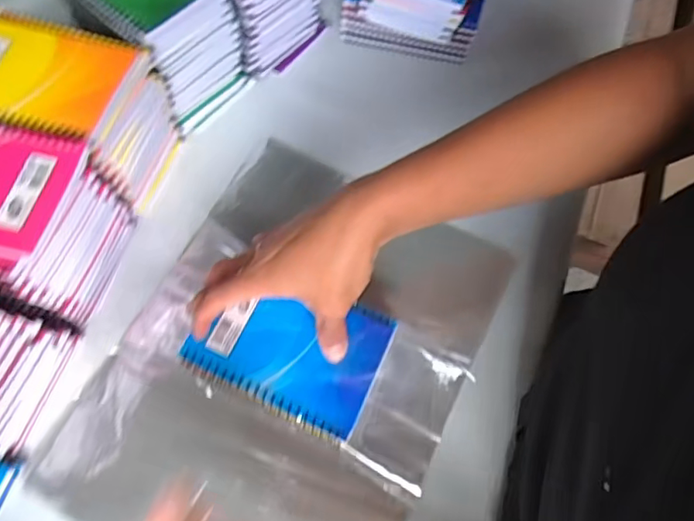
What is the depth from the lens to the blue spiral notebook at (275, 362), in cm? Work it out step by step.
Edges: (187, 336), (360, 414)
Actual size across the view ≈ 13.3 cm
Apparent size = √((360 - 187)² + (414 - 336)²) = 190 px
Focal length ≈ 560 px
Distance from the camera = focal length × actual size / apparent size = 560 × 13.3 / 190 = 39.2 cm
